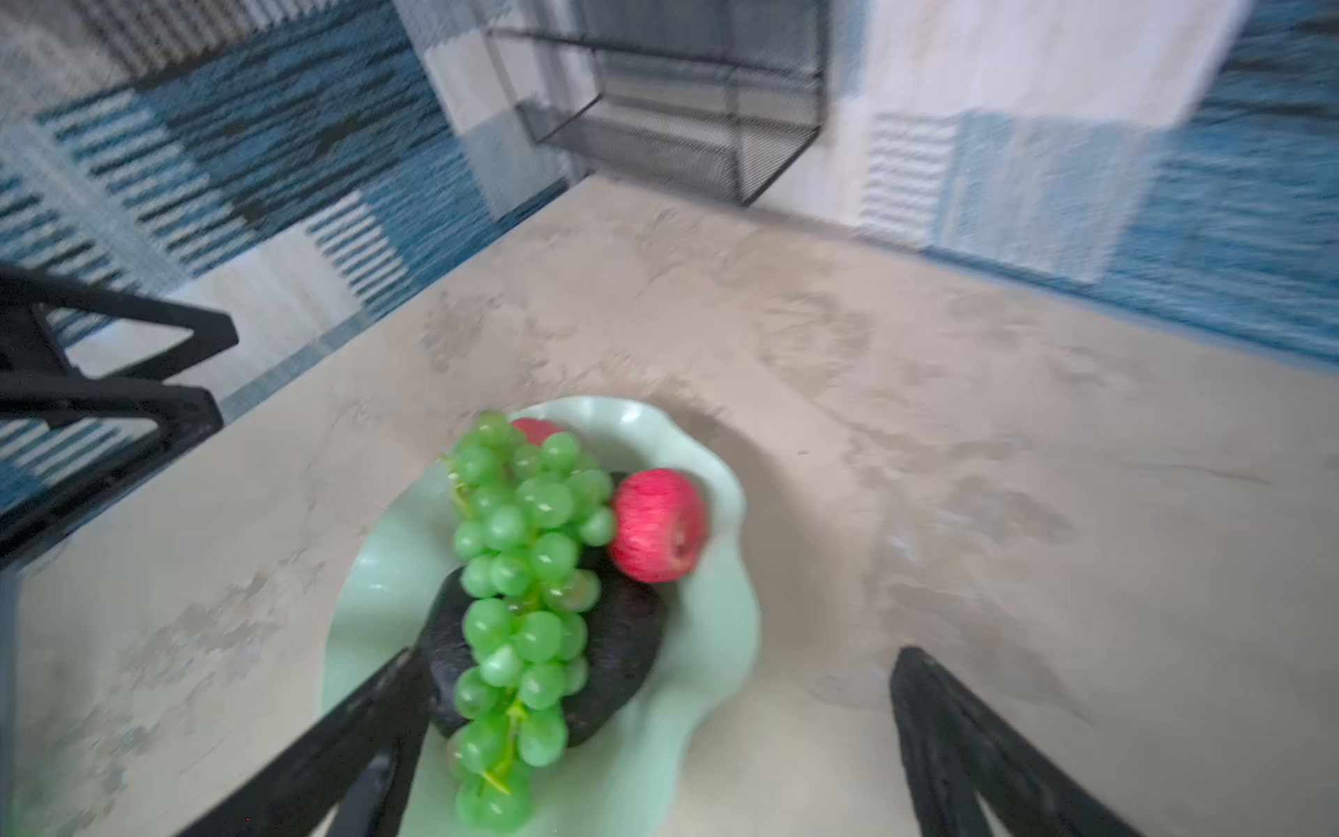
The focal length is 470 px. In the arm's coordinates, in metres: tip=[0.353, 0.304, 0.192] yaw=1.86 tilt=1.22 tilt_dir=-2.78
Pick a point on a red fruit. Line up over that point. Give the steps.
Red fruit: pixel (657, 503)
Spot straight below the gripper: (730, 792)
Gap right in the picture ≈ -0.021 m
Gap up in the picture ≈ 0.106 m
Picture right, in the arm's axes = (cos(yaw), sin(yaw)) = (cos(1.86), sin(1.86)) = (-0.285, 0.958)
Picture up, in the arm's axes = (-sin(yaw), cos(yaw)) = (-0.958, -0.285)
Move = gap right × picture right + gap up × picture up = -0.021 × (-0.285, 0.958) + 0.106 × (-0.958, -0.285) = (-0.096, -0.050) m
Goal = tip + move = (0.353, 0.304) + (-0.096, -0.050) = (0.257, 0.254) m
Length of the move = √((-0.096)² + (-0.050)²) = 0.108 m
Already lined up (within 0.02 m)? 0.108 ≥ 0.02, so no
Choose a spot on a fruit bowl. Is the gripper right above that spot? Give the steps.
Fruit bowl: pixel (607, 792)
Spot straight below the gripper: (730, 792)
Gap right in the picture ≈ -0.051 m
Gap up in the picture ≈ -0.002 m
Picture right, in the arm's axes = (cos(yaw), sin(yaw)) = (cos(1.86), sin(1.86)) = (-0.285, 0.958)
Picture up, in the arm's axes = (-sin(yaw), cos(yaw)) = (-0.958, -0.285)
Move = gap right × picture right + gap up × picture up = -0.051 × (-0.285, 0.958) + (-0.002) × (-0.958, -0.285) = (0.016, -0.048) m
Goal = tip + move = (0.353, 0.304) + (0.016, -0.048) = (0.369, 0.256) m
Length of the move = √(0.016² + (-0.048)²) = 0.051 m
Lined up (within 0.02 m)? 0.051 ≥ 0.02, so no
